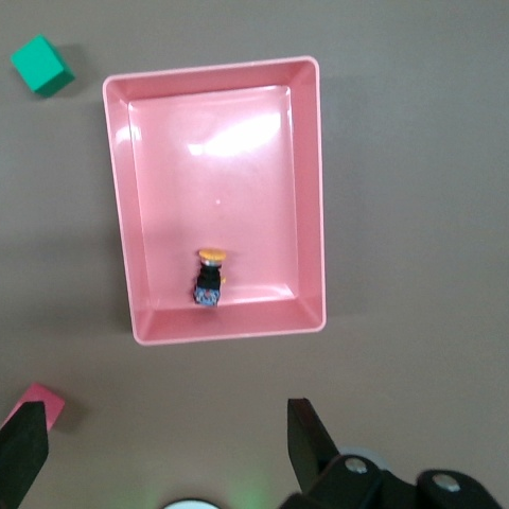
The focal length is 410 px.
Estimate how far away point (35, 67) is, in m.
0.498
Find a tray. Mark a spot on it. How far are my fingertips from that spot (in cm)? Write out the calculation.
Where the fingertips would meet: pixel (167, 405), depth ≈ 16.4 cm
Tray: pixel (316, 190), depth ≈ 48.6 cm
Forward = object depth - fingertip depth = 48.6 - 16.4 = 32.2 cm
Right of the fingertips ≈ 15.5 cm
Down from the fingertips ≈ -13.8 cm
Distance = sqrt(forward^2 + right^2 + down^2) = sqrt(32.2^2 + 15.5^2 + (-13.8)^2) = 38.3 cm
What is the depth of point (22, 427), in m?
0.129
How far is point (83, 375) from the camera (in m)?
0.641
